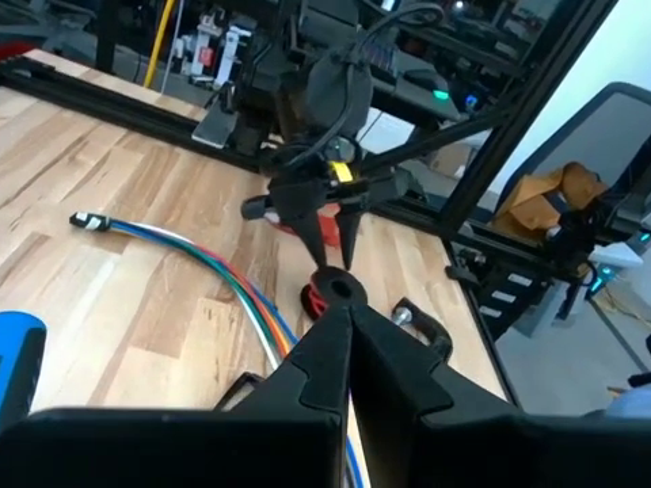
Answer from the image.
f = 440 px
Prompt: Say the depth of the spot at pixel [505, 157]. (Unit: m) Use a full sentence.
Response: The camera is separated from the spot at pixel [505, 157] by 0.69 m.

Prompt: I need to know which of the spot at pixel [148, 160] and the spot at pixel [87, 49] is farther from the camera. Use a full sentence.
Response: Between the spot at pixel [87, 49] and the spot at pixel [148, 160], the one that lies farther from the camera is the spot at pixel [87, 49].

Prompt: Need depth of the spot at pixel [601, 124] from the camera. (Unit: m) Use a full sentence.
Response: The z-distance from the camera to the spot at pixel [601, 124] is 1.48 m.

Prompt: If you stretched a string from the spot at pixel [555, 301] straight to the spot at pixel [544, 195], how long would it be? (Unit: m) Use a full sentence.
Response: The Euclidean distance from the spot at pixel [555, 301] to the spot at pixel [544, 195] measures 0.39 m.

